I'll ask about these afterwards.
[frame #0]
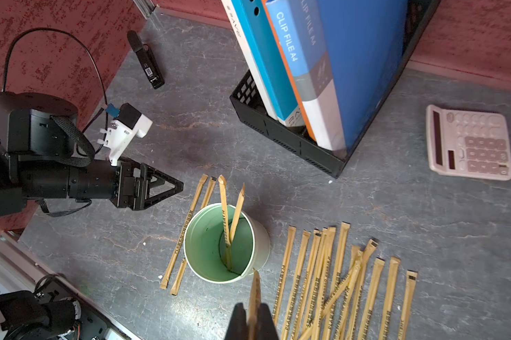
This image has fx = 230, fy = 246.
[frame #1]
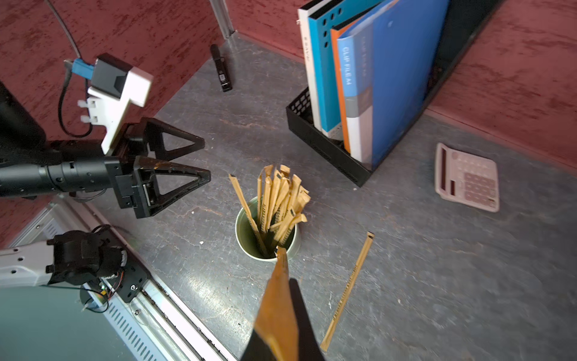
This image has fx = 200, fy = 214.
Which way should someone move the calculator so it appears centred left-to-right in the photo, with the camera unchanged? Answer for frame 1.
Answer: left
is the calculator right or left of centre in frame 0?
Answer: right
